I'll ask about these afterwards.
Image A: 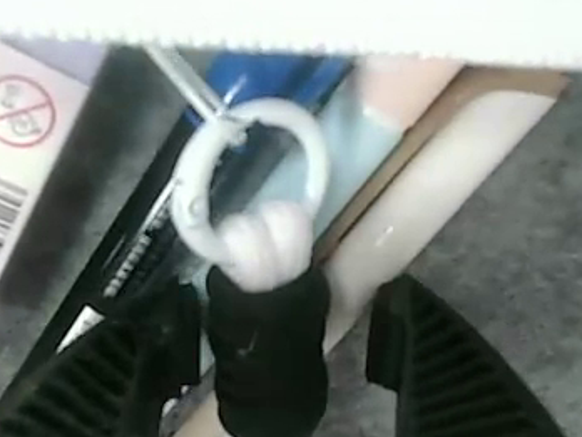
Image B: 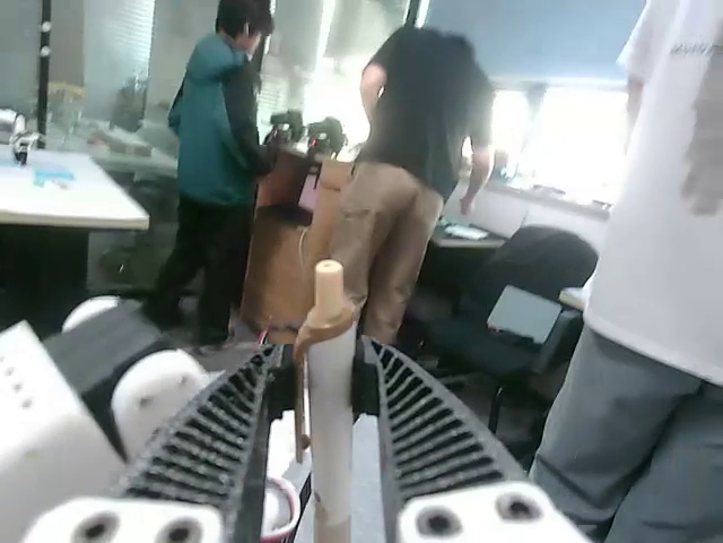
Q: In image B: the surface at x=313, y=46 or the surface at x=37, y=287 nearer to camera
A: the surface at x=37, y=287
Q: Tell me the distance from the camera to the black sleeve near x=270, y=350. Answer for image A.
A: approximately 4.2 inches
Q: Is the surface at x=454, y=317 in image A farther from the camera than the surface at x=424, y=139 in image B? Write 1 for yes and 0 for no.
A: 0
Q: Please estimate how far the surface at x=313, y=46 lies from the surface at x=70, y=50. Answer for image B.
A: approximately 42.9 inches
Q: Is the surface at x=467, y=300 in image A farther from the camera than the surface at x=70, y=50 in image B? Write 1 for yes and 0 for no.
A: 0
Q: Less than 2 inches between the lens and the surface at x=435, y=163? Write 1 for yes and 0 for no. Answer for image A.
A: 0
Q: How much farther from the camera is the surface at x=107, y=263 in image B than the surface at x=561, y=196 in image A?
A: 73.7 inches
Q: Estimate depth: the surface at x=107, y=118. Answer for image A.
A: approximately 4.4 inches
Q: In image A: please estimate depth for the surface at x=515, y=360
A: approximately 5.1 inches
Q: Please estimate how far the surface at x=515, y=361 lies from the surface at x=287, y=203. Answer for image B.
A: approximately 38.6 inches
